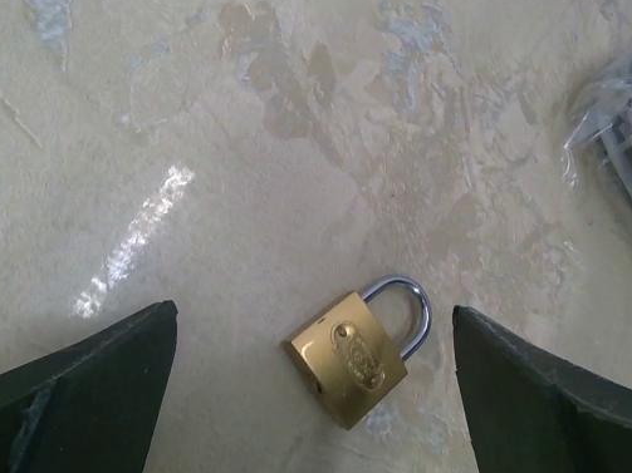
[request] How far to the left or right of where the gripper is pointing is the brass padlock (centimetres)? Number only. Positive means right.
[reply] +1.1
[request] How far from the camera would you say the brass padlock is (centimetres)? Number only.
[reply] 16.6
